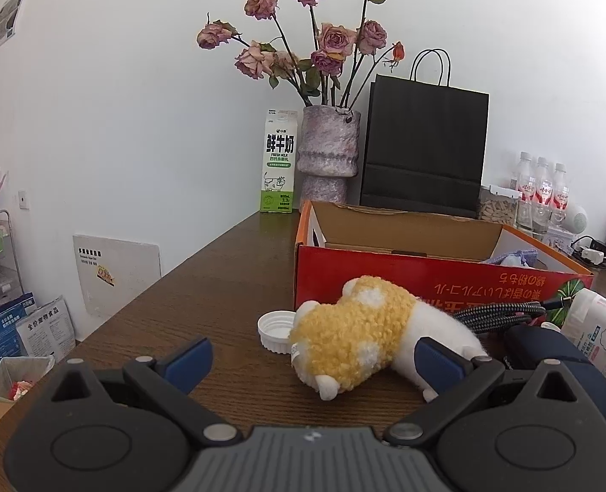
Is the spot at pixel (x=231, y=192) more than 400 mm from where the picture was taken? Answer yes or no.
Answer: Yes.
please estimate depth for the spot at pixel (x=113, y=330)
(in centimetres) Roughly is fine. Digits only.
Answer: 23
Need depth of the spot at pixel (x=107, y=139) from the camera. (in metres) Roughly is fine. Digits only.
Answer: 0.85
